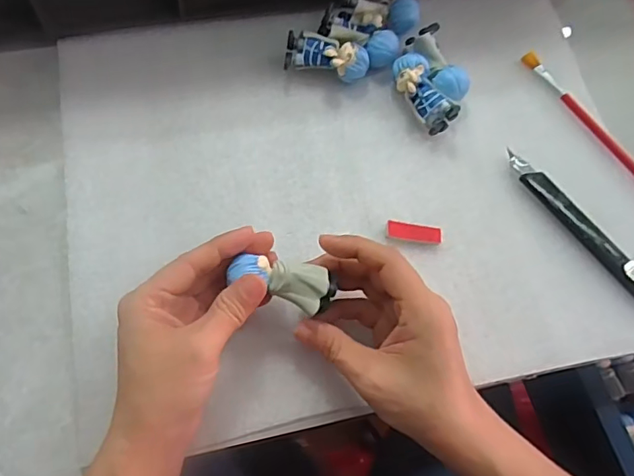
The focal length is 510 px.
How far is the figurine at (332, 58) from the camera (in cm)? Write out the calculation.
Opposite edges: (286, 47), (369, 66)
True span ≈ 6.5 cm
Span in the image = √((369 - 286)² + (66 - 47)²) = 85 px
Distance from the camera = focal length × true span / span in the image = 510 × 6.5 / 85 = 39.0 cm
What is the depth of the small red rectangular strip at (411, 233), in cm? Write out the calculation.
Opposite edges: (386, 229), (442, 237)
True span ≈ 3.9 cm
Span in the image = √((442 - 386)² + (237 - 229)²) = 57 px
Distance from the camera = focal length × true span / span in the image = 510 × 3.9 / 57 = 34.9 cm
